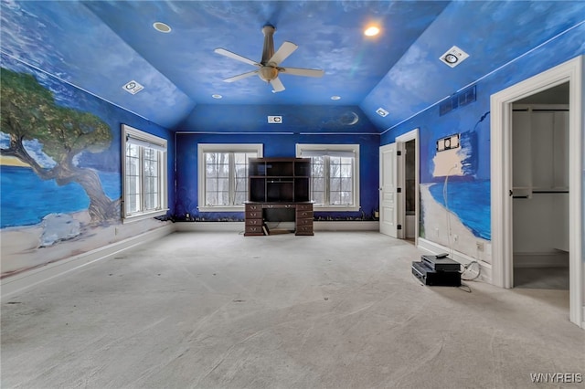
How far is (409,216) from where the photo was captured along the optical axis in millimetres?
6105

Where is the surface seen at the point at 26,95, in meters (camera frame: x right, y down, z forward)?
(-3.05, -1.14, 3.03)

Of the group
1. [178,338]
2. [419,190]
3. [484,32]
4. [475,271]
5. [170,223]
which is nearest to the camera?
[178,338]

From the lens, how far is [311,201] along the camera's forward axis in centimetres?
655

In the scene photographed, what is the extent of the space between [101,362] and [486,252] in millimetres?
3940

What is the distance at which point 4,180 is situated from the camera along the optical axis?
280 centimetres

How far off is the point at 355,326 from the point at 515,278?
8.30 feet

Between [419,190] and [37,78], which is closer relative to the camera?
[37,78]

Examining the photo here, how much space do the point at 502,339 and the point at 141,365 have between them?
99.6 inches

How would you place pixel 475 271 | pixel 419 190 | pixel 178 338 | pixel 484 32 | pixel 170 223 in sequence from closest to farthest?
pixel 178 338 < pixel 484 32 < pixel 475 271 < pixel 419 190 < pixel 170 223

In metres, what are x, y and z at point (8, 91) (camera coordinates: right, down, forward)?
(-3.05, -1.10, 2.83)

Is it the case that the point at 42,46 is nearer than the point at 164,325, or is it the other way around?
the point at 164,325

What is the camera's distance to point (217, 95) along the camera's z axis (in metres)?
5.43

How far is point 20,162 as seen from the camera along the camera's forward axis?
2957 millimetres

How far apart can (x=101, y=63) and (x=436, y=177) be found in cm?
520

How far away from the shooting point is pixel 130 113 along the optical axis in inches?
194

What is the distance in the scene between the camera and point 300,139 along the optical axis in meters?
6.85

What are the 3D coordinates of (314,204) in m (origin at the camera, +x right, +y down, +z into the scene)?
(0.59, 0.25, 6.95)

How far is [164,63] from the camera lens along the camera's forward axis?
4.01 metres

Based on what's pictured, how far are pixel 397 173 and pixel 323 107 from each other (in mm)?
2278

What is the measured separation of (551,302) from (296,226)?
14.5 feet

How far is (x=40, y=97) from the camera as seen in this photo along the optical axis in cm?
319

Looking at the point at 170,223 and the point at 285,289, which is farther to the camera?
the point at 170,223
